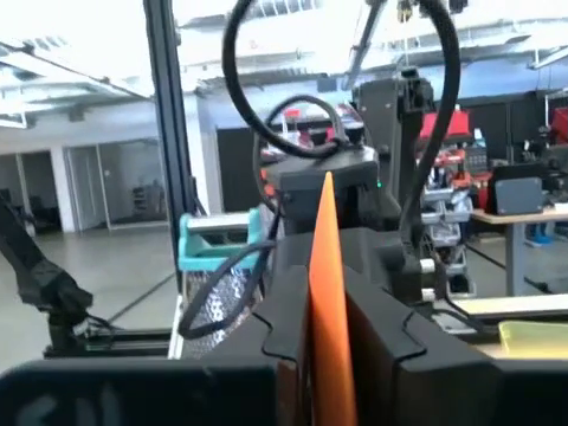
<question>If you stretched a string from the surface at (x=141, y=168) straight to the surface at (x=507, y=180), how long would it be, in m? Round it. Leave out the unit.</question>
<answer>4.3</answer>
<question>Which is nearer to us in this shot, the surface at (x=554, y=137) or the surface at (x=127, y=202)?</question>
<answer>surface at (x=554, y=137)</answer>
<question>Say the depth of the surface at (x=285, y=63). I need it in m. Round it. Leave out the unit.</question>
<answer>4.7</answer>
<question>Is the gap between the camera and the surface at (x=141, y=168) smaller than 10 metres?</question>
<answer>yes</answer>
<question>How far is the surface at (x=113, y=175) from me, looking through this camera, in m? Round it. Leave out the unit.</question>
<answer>5.0</answer>
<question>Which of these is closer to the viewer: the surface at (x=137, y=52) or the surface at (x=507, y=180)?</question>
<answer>surface at (x=507, y=180)</answer>
